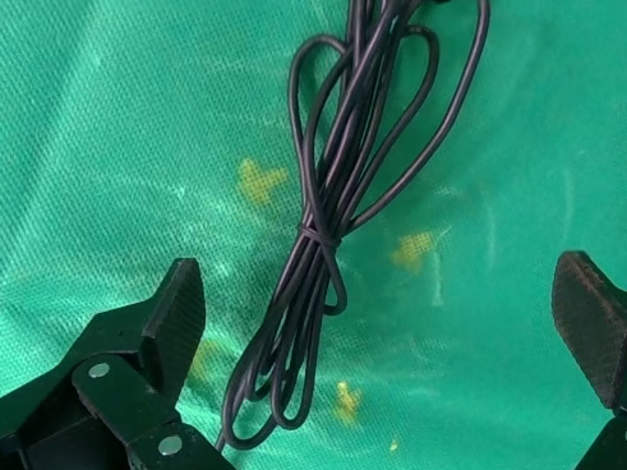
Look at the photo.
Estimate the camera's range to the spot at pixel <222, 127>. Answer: 163 mm
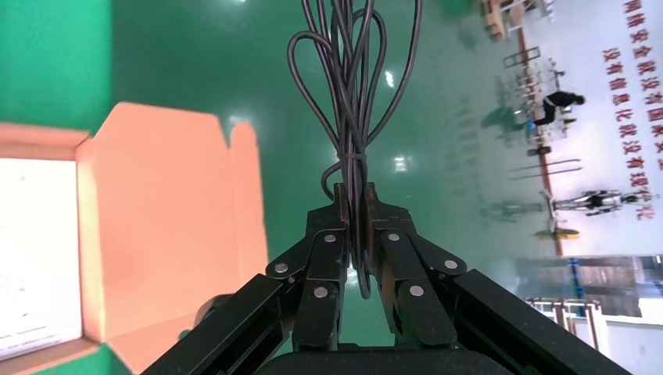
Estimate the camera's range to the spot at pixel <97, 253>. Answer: 395 mm
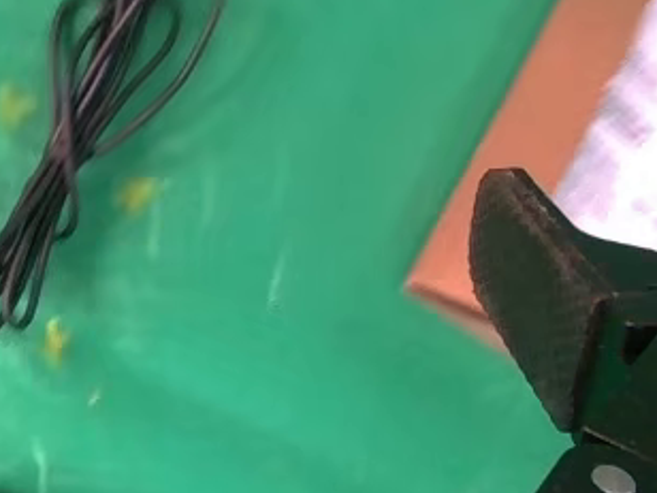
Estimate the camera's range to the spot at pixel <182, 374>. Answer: 343 mm
